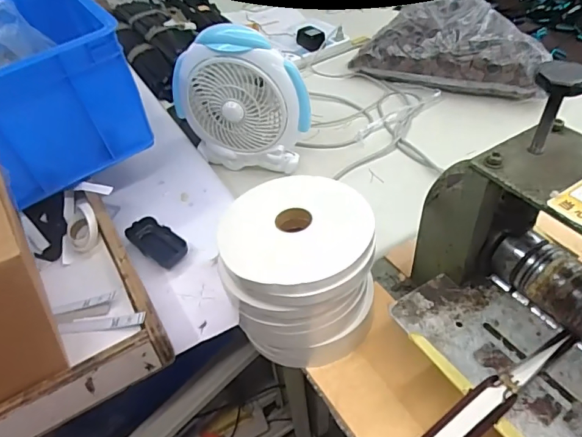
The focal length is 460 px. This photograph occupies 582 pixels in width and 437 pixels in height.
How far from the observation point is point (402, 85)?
110.5cm

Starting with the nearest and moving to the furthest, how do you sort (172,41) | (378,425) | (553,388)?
(553,388) < (378,425) < (172,41)

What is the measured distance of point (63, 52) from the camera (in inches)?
23.42

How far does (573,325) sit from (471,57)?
29.58 inches

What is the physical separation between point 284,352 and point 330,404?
7.8 centimetres

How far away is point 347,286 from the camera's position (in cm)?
46.1

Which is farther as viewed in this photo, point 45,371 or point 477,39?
point 477,39

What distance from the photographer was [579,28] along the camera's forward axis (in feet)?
3.626

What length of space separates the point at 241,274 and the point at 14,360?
10.11 inches

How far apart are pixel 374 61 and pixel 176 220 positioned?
66.1 centimetres

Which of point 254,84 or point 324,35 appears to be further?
point 324,35

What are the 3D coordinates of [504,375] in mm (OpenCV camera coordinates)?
(192, 142, 413)

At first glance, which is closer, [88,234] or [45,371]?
[45,371]

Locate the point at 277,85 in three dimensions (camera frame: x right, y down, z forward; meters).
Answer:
(-0.022, -0.221, 0.763)

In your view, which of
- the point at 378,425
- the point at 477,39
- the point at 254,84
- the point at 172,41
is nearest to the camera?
the point at 378,425

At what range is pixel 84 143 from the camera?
69.8cm

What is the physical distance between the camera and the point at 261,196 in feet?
1.687

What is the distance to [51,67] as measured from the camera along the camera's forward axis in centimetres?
59.6

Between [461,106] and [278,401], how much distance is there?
802 millimetres

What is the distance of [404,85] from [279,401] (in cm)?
80.9

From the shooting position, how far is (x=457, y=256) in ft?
1.579

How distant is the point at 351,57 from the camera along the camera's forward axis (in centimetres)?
114.5

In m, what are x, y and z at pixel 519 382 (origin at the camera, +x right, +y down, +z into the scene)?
(0.204, 0.146, 0.409)
